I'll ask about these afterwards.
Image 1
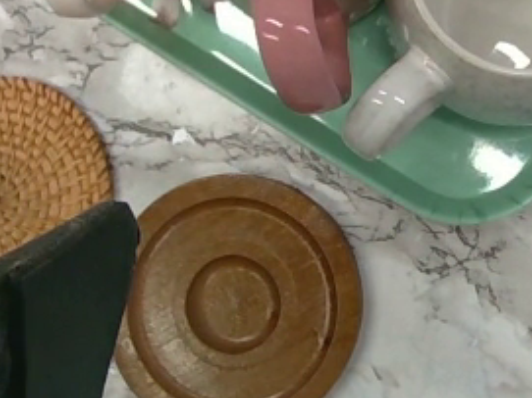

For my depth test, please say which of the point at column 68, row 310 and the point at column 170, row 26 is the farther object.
point at column 170, row 26

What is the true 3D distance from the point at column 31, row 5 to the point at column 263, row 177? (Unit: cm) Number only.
13.9

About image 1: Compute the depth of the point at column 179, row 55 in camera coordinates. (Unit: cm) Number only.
34.3

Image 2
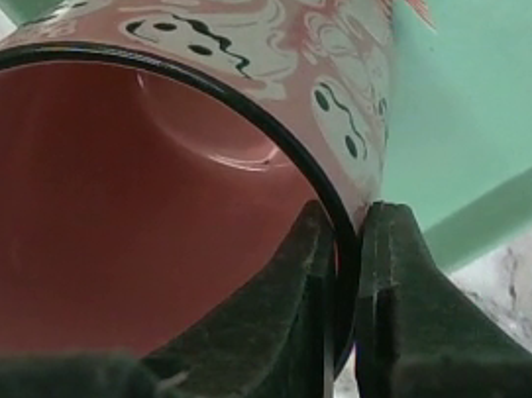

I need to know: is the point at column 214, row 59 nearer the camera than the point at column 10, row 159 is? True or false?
True.

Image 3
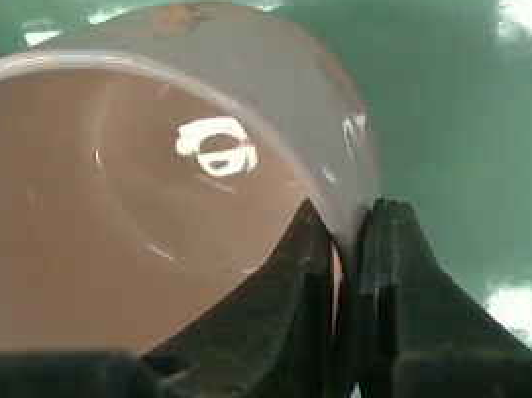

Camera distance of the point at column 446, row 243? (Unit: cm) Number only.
25.7

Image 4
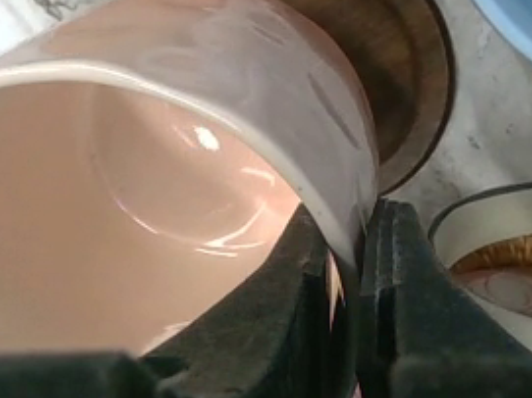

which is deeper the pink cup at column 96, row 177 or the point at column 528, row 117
point at column 528, row 117

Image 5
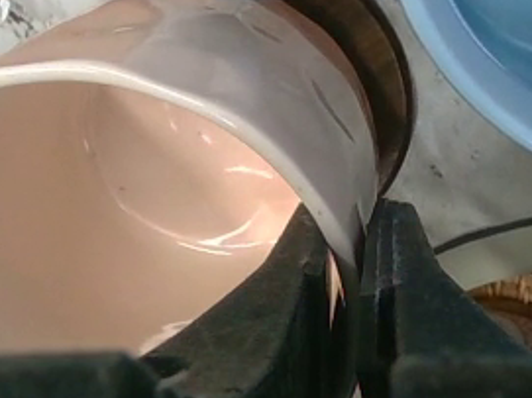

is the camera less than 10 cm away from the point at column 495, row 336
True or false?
True.

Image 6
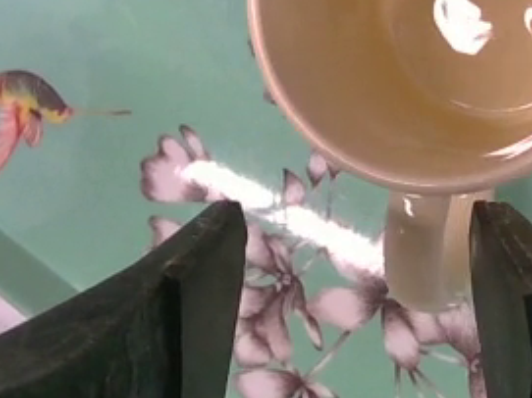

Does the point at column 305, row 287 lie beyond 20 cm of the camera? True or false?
True.

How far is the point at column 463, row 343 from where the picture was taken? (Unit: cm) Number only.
25.9

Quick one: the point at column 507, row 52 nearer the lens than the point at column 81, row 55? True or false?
True.

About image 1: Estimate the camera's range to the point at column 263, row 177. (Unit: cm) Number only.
33.6

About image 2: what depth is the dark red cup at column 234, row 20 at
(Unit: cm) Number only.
13.8

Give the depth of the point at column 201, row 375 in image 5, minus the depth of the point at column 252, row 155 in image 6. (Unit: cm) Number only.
-20.5

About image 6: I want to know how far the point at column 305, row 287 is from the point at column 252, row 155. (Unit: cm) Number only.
5.0

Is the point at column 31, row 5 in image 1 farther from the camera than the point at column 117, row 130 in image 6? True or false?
True.

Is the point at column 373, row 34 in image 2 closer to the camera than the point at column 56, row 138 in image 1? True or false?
True.

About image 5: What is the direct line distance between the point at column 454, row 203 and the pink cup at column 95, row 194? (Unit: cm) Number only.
9.7

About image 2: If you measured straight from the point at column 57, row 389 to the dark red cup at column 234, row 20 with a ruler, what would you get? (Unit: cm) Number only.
11.0

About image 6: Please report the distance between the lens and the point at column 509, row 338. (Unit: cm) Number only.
10.4

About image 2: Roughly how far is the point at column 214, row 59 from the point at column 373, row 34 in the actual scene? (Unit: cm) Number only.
6.8

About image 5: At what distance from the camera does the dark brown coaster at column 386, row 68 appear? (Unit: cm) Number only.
20.1

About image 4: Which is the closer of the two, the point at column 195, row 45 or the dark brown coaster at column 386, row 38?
point at column 195, row 45

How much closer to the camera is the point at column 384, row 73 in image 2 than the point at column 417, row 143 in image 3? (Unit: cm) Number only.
7.3

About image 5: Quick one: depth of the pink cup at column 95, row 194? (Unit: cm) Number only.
18.8

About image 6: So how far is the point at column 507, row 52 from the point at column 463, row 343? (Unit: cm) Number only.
10.3

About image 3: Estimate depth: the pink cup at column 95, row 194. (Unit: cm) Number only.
19.3

